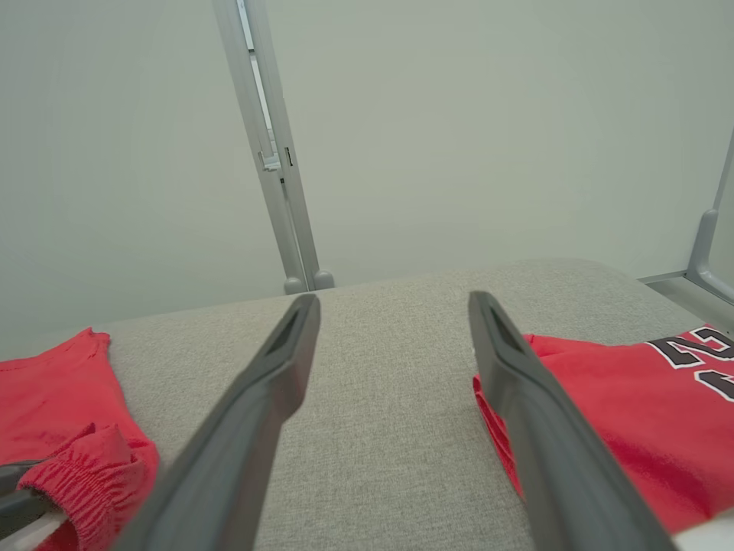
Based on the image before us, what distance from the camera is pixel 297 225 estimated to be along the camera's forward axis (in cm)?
74.7

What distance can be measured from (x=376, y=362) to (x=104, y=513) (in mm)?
196

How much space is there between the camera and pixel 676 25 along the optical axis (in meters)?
0.659

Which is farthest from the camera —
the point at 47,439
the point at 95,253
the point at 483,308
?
the point at 95,253

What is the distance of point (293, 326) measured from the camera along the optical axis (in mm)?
98

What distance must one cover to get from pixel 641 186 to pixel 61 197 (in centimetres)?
115.5

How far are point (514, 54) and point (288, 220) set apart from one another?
518 millimetres

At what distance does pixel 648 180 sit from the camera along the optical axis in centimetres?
78.4

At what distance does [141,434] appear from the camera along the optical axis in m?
0.269

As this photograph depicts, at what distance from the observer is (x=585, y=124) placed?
721mm

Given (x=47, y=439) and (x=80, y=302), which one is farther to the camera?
(x=80, y=302)

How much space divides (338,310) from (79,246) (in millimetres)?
600

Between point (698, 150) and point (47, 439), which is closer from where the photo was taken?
point (47, 439)

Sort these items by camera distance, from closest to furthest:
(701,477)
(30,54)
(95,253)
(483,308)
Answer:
(483,308) < (701,477) < (30,54) < (95,253)

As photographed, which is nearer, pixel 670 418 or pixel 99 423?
pixel 670 418

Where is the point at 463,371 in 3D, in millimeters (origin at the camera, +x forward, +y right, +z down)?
(295, 77, 76)

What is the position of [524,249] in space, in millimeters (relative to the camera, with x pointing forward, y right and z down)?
(819, 351, -56)

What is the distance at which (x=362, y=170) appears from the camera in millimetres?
716

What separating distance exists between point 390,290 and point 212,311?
213 millimetres

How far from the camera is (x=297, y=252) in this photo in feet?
2.516

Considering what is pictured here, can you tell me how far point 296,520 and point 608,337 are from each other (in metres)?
0.285

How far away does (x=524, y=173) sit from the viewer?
0.750m

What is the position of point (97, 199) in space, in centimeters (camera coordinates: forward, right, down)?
(67.8, -48.5, -13.7)
